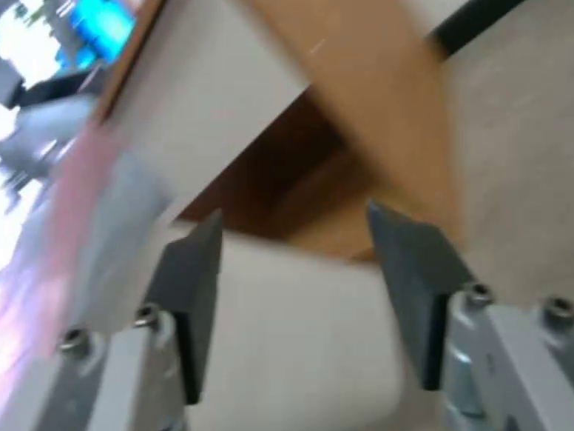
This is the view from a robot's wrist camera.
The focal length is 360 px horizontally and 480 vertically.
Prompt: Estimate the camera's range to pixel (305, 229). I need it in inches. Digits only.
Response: 26.8

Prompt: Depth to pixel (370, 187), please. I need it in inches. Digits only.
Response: 23.2

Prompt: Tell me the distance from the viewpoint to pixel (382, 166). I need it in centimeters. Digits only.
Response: 44.0

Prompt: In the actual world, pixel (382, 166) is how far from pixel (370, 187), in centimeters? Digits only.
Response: 15.2

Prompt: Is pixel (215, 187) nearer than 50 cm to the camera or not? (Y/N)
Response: N

